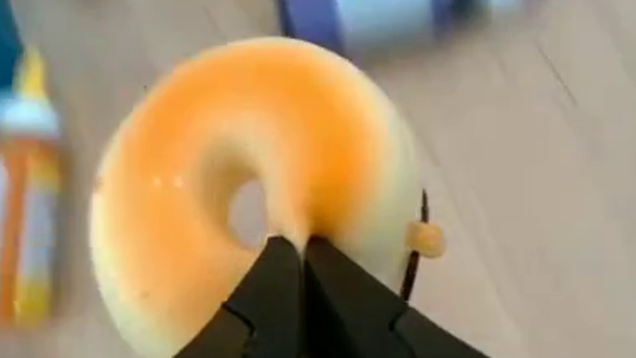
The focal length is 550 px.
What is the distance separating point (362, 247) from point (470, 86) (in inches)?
6.33

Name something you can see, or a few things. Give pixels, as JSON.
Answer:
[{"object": "orange ring doughnut", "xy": [254, 190]}]

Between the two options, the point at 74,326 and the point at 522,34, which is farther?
the point at 522,34

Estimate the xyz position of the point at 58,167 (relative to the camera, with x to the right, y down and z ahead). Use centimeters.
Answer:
(-11.2, -0.5, 22.3)

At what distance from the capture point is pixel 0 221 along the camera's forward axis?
0.669ft

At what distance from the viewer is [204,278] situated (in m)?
0.108

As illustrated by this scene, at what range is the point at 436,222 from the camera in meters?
0.238

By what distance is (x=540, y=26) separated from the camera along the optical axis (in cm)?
25.3

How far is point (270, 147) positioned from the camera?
4.52 inches

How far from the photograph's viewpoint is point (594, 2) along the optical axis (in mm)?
255

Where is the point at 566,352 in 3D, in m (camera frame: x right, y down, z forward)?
(0.097, 0.068, 0.229)

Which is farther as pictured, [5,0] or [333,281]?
[5,0]

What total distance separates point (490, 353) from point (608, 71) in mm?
130

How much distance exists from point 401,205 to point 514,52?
164 millimetres

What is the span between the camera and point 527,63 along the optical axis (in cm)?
25.0

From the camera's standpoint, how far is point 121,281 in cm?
10.9

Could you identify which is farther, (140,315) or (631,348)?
(631,348)

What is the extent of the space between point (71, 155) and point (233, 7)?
0.103 meters
